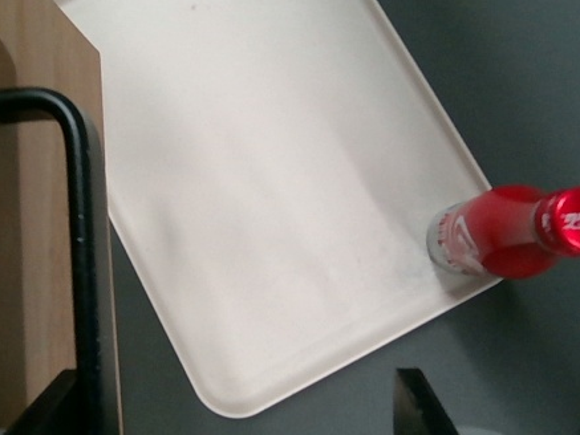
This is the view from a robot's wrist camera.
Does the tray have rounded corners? Yes, it does.
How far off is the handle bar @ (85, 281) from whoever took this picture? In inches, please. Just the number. 5.3
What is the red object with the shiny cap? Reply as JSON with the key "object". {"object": "bottle"}
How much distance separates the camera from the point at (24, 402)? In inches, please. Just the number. 6.1
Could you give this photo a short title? Tray on a Dark Surface
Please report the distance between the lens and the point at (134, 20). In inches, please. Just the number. 16.8
